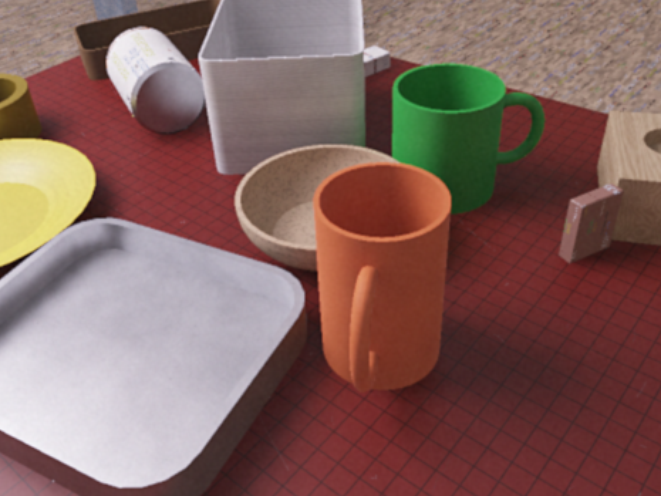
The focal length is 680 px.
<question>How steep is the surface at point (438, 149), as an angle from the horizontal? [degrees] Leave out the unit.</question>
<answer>90</answer>
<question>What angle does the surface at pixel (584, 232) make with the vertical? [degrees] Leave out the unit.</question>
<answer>0</answer>
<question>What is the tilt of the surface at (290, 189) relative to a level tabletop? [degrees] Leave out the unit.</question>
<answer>49</answer>
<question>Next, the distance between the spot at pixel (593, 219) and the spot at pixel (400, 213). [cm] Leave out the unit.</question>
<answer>15.0</answer>
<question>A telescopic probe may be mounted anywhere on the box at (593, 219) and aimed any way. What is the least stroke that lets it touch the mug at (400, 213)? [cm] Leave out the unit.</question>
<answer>11.8</answer>
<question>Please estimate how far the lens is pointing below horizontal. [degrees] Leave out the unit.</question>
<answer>39</answer>
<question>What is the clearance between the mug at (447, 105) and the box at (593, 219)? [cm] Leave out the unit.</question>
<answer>7.7</answer>
